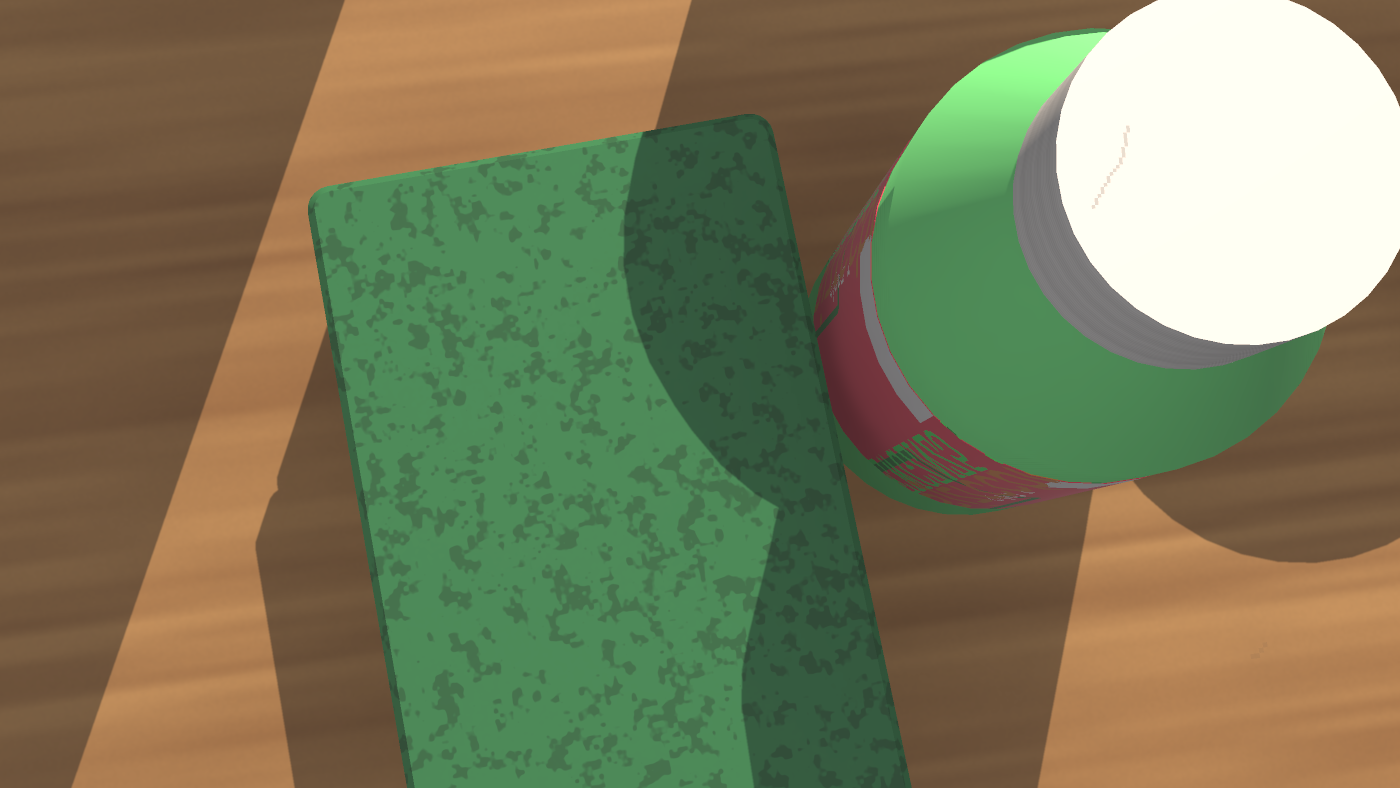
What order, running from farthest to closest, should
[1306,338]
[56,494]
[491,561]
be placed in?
1. [56,494]
2. [491,561]
3. [1306,338]

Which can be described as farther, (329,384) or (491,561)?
(329,384)

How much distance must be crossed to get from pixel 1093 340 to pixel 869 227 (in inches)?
1.47

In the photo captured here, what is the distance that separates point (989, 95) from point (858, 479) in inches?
3.18

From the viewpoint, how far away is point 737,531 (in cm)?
18.5

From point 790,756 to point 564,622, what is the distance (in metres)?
0.031

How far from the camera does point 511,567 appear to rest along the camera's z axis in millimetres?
182

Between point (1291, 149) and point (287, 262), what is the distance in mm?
140

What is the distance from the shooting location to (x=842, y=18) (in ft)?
0.749

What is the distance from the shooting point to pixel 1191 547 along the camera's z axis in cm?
22.1

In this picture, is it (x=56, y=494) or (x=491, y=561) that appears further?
(x=56, y=494)

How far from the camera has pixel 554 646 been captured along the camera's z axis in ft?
0.595

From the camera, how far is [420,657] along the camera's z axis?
0.591 ft

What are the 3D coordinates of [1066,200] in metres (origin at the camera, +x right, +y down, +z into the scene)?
(0.030, -0.016, 0.125)

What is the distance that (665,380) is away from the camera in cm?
18.7

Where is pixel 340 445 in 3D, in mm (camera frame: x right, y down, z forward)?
(-50, 7, 215)

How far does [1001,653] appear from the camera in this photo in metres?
0.217

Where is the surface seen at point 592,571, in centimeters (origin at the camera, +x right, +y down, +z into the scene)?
(-1.3, 2.1, 18.3)

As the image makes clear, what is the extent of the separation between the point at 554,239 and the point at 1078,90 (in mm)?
79

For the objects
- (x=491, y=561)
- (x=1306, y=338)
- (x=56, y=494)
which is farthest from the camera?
(x=56, y=494)

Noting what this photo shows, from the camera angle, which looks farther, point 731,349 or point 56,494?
point 56,494

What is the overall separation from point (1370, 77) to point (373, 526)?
0.380ft

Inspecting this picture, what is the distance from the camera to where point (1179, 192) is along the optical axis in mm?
126
